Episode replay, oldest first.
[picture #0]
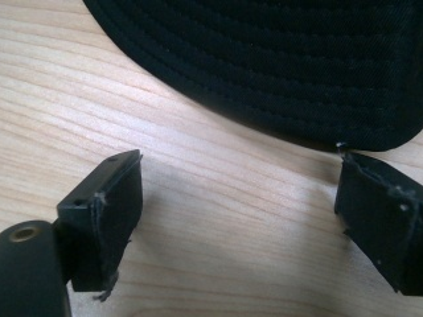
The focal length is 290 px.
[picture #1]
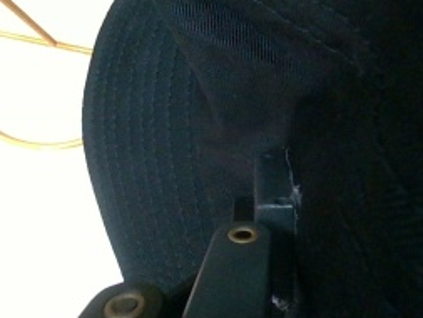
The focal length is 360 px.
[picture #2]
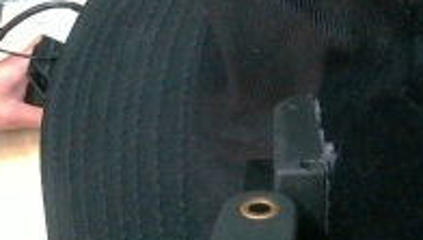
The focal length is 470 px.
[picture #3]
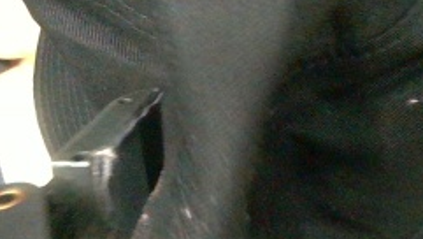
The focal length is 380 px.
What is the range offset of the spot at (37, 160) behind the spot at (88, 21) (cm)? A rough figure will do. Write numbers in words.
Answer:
twenty-one centimetres
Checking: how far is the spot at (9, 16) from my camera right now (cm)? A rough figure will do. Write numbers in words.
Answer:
thirty-three centimetres
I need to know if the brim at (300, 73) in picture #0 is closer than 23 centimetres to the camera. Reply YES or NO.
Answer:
YES
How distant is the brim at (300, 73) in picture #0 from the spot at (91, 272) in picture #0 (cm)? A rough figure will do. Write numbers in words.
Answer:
ten centimetres
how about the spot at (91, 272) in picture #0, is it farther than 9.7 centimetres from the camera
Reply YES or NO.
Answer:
NO
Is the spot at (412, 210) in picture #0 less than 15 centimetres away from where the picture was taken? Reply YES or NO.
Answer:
YES
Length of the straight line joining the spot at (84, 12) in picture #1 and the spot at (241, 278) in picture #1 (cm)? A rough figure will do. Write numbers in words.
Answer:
twenty-nine centimetres
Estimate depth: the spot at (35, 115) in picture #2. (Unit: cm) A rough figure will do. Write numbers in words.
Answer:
forty-eight centimetres
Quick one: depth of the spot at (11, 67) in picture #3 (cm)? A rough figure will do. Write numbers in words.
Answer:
thirty-nine centimetres
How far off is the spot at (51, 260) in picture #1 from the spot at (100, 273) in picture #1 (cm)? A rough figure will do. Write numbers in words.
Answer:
four centimetres
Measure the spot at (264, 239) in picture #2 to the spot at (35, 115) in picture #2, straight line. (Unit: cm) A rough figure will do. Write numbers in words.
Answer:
forty-four centimetres
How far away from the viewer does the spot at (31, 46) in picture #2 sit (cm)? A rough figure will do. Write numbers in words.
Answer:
forty-seven centimetres
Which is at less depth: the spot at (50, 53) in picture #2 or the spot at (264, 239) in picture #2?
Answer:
the spot at (264, 239) in picture #2
